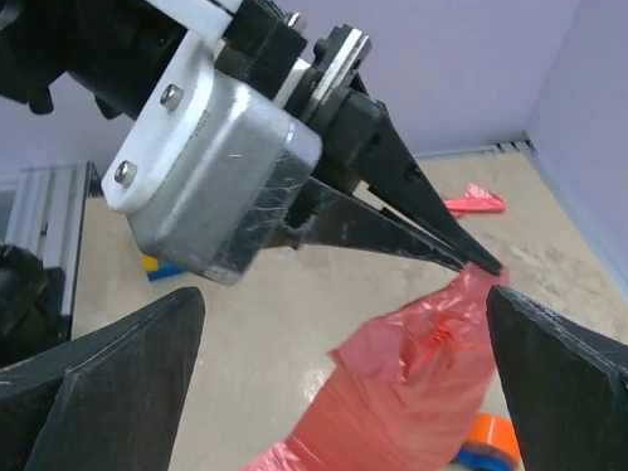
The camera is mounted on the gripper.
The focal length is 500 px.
The front-to-back separation from the surface at 91,48 back to the surface at 529,134 is 26.7in.
Relative to the camera, the surface at 234,417 sits at a depth of 20.9in.
From the lens, the surface at 214,442 is about 20.2in away.
From the surface at 424,340 to the surface at 91,48 it is 7.4in.
Straight-line distance, the surface at 529,134 to the surface at 214,442: 28.9in.
